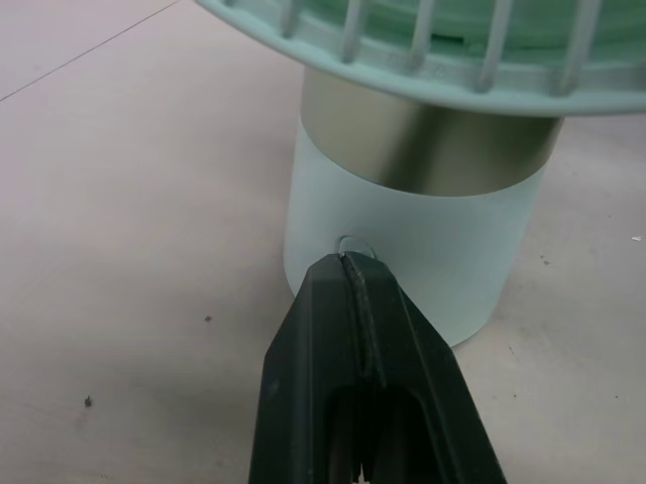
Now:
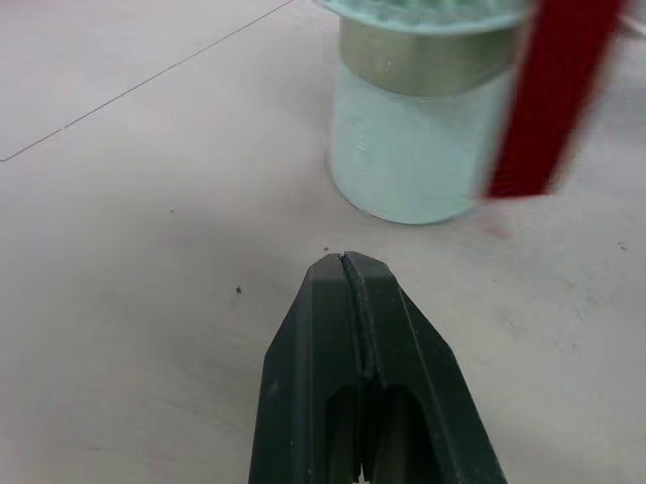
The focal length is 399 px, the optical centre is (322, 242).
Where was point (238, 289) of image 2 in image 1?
[86, 402]
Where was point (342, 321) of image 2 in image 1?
on the gripper
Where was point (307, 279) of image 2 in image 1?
on the gripper
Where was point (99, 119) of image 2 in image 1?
out of view
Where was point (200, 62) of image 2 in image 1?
[39, 88]
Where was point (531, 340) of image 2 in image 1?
hidden
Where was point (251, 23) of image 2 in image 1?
[109, 39]
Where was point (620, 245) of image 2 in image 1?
[540, 260]
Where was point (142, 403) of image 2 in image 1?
out of view
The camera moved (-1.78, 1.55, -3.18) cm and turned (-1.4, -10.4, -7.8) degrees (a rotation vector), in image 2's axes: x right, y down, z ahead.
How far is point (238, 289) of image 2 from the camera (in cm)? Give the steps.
Same point in image 1: (86, 402)
Lens distortion: small
Corrected for the turn = (86, 402) rotated by (1.4, 10.4, 7.8) degrees = (160, 352)
Disparity in x = 160 - 238 = -78 px
Pixels from centre = 160 - 322 = -162 px
Depth = (focal length × move right - pixels from centre × move ahead) / disparity = (399 × (-1.78) - (-162) × (-3.18)) / (-78) = (-710.22 - 515.16) / (-78) = -1225.38 / (-78) = 15.7 cm
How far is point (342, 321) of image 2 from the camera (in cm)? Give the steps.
Same point in image 1: it moves with the camera, so can't triangulate
Depth by eye ≈ 6.7 cm
